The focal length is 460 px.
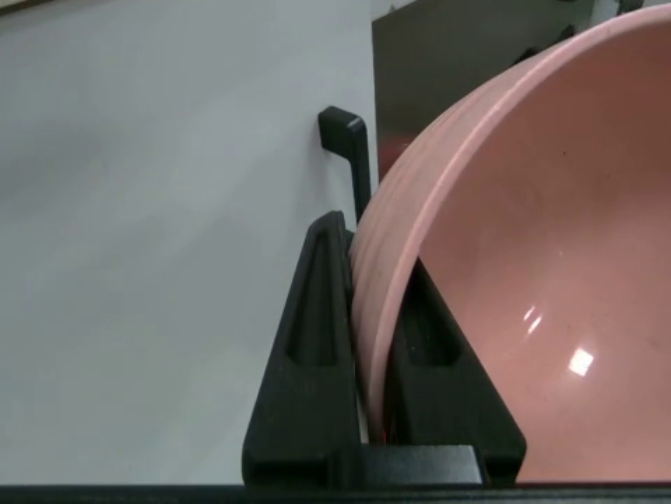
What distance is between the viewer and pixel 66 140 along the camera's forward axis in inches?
5.03

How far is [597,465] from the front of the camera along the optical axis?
150 mm

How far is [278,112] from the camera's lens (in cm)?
18.8

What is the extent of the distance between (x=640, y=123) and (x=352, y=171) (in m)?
0.122

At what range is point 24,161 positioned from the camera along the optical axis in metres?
0.121

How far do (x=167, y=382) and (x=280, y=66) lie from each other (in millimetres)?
143

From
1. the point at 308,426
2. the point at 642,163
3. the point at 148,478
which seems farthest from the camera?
the point at 148,478

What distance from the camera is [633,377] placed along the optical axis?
15.6cm

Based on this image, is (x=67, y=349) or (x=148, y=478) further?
(x=148, y=478)

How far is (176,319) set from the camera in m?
0.190

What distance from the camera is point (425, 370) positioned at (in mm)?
74

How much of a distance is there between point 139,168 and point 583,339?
162 mm

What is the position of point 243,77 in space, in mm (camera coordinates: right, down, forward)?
(-33, -63, 167)

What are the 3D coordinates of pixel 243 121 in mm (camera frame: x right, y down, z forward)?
(-35, -50, 175)

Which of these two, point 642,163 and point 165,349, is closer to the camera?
point 642,163

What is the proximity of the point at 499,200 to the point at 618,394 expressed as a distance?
80mm

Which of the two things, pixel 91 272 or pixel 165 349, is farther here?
pixel 165 349

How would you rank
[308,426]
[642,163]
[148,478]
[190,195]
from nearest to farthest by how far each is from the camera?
[308,426] → [642,163] → [190,195] → [148,478]

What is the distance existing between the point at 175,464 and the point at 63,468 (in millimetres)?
65

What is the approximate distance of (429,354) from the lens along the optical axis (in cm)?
8.2

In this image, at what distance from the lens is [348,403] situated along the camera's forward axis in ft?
0.225

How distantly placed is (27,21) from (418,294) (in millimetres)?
116

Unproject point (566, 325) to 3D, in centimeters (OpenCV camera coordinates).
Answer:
(8.1, 2.6, 16.0)
